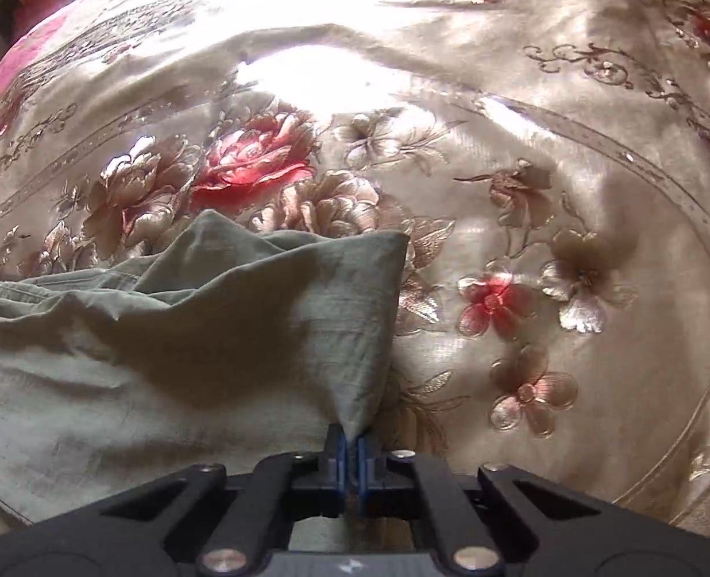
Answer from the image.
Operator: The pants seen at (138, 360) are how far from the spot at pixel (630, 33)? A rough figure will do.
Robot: ~446 millimetres
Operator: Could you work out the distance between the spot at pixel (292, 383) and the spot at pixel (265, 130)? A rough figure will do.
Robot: ~204 millimetres
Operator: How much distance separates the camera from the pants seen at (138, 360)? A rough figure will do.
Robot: ~175 millimetres
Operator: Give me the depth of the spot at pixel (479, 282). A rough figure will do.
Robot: ~206 millimetres
